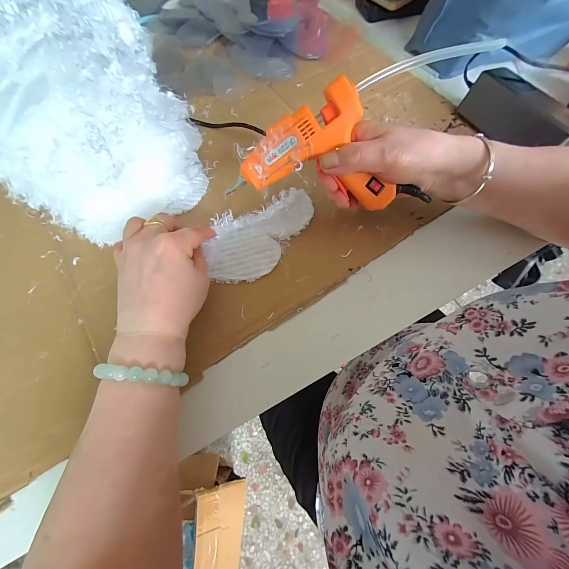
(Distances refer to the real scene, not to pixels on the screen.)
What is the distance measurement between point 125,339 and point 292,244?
179 mm

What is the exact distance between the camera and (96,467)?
0.514ft

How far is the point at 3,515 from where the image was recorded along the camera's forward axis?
0.713ft

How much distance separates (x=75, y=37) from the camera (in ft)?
0.889

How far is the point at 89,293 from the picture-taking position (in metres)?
0.282

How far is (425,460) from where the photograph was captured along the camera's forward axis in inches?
5.87

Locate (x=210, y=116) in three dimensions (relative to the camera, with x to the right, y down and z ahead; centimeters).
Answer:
(-10.5, -23.8, 37.9)

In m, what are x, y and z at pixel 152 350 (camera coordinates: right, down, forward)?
(-0.095, 0.048, 0.193)

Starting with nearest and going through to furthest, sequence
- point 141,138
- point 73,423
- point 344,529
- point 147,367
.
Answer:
point 344,529 < point 147,367 < point 73,423 < point 141,138

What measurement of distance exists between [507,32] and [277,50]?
1.013ft

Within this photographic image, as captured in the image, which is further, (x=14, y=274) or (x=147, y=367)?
(x=14, y=274)

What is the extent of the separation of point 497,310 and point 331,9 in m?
0.589

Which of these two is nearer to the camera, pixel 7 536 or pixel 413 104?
pixel 7 536

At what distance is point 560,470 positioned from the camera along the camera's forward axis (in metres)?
0.120

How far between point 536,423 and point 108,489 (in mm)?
239

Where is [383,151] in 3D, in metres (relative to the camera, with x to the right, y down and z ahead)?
(0.080, -0.107, 0.216)

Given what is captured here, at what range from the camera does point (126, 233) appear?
0.778ft

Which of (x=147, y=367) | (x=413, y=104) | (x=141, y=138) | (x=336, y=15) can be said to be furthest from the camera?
(x=336, y=15)

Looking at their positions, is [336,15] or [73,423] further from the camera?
[336,15]

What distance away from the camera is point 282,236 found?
0.293 meters

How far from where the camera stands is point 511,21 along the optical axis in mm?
341

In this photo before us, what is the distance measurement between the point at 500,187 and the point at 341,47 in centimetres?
35.7

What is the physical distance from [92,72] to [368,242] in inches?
12.35
